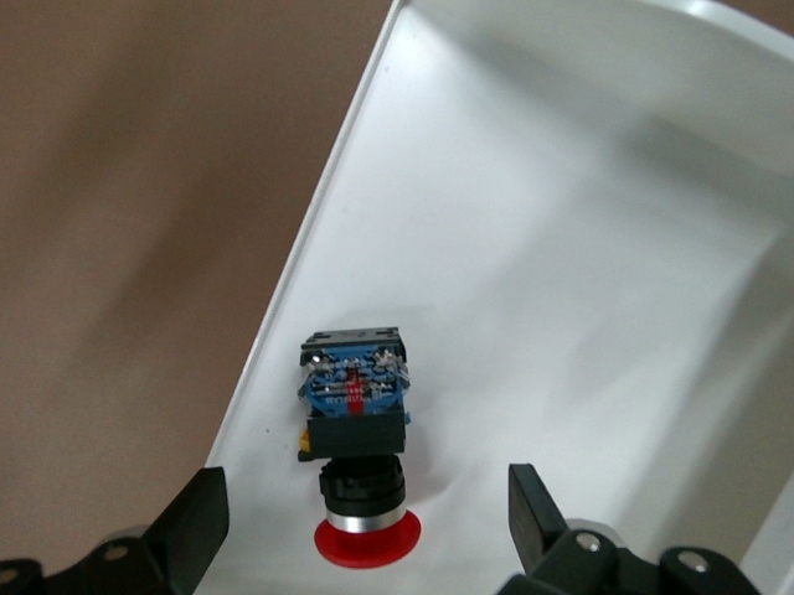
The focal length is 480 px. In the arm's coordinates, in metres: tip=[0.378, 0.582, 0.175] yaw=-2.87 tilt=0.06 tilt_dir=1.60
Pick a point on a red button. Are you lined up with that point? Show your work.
Red button: pixel (356, 428)
Spot straight below the gripper: (368, 473)
Error right in the image ≈ -0.004 m
Error up in the image ≈ 0.016 m
Image right, in the arm's axes = (cos(yaw), sin(yaw)) = (cos(-2.87), sin(-2.87)) = (-0.963, -0.268)
Image up, in the arm's axes = (-sin(yaw), cos(yaw)) = (0.268, -0.963)
Move = error right * image right + error up * image up = -0.004 * (-0.963, -0.268) + 0.016 * (0.268, -0.963) = (0.008, -0.014) m
Target = tip + move = (0.378, 0.582) + (0.008, -0.014) = (0.386, 0.568) m
Length of the move = sqrt(0.008^2 + (-0.014)^2) = 0.016 m
Lined up (within 0.02 m)? 0.016 < 0.02, so yes
